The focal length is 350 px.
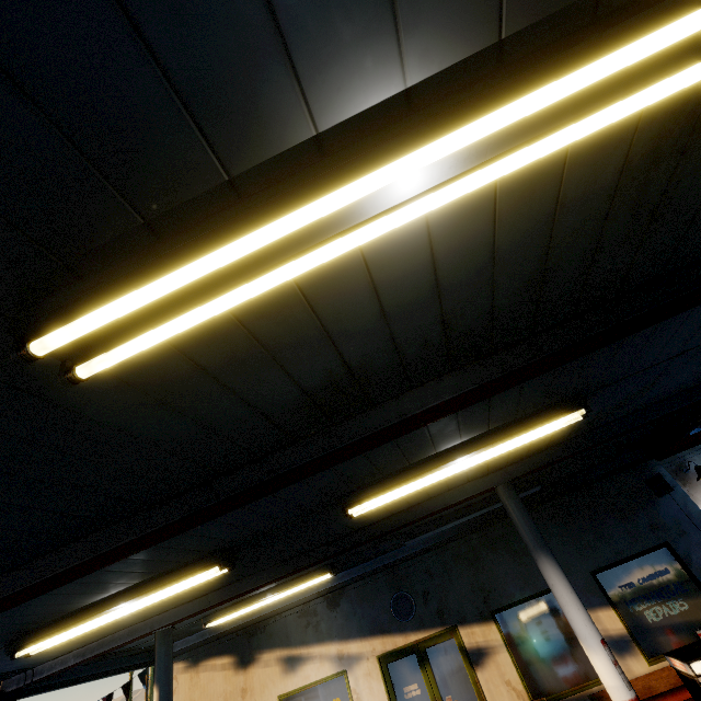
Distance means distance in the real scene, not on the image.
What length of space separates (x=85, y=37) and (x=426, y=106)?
966 millimetres

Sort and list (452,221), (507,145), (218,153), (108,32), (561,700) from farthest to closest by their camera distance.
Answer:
(561,700) → (452,221) → (507,145) → (218,153) → (108,32)

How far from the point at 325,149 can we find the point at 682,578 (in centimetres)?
1044

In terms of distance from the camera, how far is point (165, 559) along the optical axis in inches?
156

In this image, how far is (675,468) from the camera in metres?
8.74

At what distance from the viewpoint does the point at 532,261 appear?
200 centimetres

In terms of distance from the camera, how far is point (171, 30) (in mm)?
889

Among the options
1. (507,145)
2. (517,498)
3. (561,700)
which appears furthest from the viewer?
(561,700)

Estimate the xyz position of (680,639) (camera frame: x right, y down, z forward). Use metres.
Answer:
(6.29, 5.49, 6.67)

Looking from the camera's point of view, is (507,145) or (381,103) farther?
(507,145)

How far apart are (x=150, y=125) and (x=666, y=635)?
10.7 metres

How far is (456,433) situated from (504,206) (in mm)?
2645

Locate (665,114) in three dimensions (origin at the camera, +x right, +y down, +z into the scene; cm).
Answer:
(137, -103, 153)

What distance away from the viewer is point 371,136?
1.19 metres

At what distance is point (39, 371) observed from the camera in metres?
1.54

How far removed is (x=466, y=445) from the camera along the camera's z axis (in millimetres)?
4035

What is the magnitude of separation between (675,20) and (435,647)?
10092 mm

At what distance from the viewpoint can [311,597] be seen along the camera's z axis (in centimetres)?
865

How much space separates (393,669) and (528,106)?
33.6ft

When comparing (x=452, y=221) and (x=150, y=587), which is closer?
(x=452, y=221)

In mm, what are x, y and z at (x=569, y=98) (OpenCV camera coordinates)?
(757, -874, 1214)

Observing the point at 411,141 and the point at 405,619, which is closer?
the point at 411,141

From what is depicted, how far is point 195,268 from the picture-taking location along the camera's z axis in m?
1.17
